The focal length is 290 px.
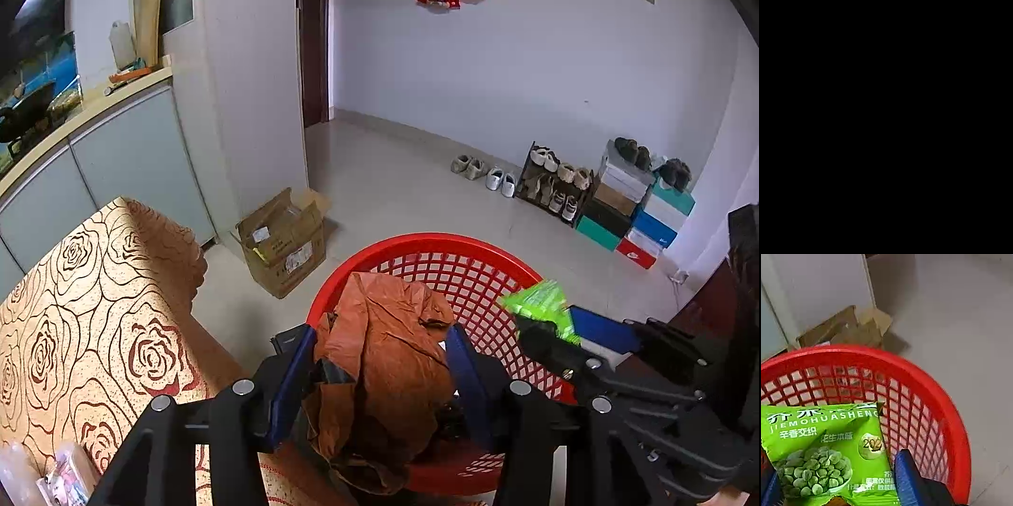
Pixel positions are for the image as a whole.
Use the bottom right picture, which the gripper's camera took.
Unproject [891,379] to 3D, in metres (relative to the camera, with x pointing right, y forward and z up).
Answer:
(0.003, 0.229, 0.001)

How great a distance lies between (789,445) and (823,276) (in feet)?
2.973

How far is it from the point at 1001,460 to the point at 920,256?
1.527 metres

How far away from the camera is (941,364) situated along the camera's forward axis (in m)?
1.149

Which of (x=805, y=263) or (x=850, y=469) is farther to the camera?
(x=805, y=263)

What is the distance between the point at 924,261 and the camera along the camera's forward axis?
1.838m

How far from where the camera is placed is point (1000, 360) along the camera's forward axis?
44.31 inches

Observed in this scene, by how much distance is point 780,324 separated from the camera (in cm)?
118.7

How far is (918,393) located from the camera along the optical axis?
201 mm

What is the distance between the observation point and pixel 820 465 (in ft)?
0.345

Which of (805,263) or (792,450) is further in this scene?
(805,263)

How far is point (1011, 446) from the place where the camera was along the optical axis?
2.827ft

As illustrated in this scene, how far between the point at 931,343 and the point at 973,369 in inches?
9.08

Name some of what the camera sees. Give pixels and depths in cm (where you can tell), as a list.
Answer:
- flat green pea-snack packet [825,456]: 10.6 cm
- round red plastic mesh basket [938,417]

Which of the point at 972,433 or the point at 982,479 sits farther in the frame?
the point at 972,433

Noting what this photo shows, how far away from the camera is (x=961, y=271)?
166.3 centimetres

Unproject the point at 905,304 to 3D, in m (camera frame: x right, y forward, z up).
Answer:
(0.102, 1.483, 0.392)

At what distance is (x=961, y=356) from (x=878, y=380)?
39.15 inches
